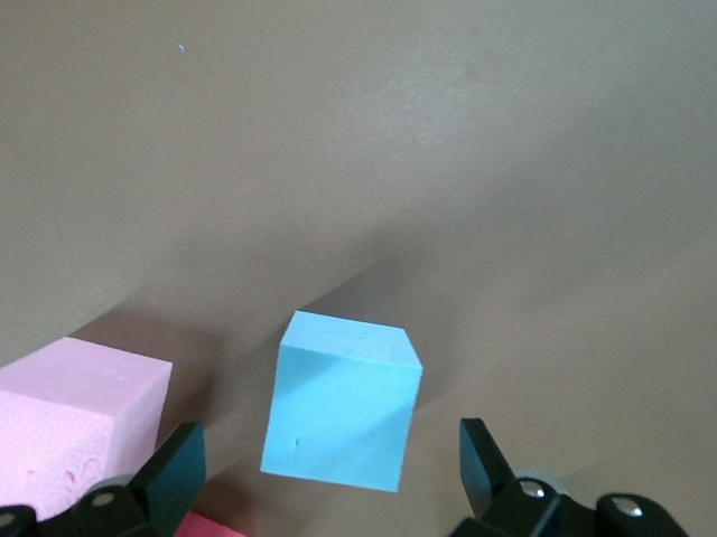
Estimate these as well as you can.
**Is the pink block @ (81, 402) located at a straight-line distance of at most 5 centimetres from the gripper's fingertips?
A: No
B: Yes**
A

**Which horizontal direction in the frame leads the light blue block @ (347, 374) to the pink block @ (81, 402)?
A: right
B: left**
B

